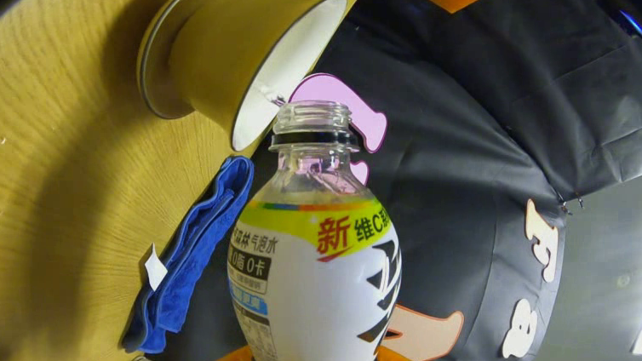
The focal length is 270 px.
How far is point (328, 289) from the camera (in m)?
0.075
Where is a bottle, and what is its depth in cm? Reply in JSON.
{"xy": [316, 249], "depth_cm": 7.6}
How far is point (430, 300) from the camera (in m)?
0.663
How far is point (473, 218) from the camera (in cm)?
81.2
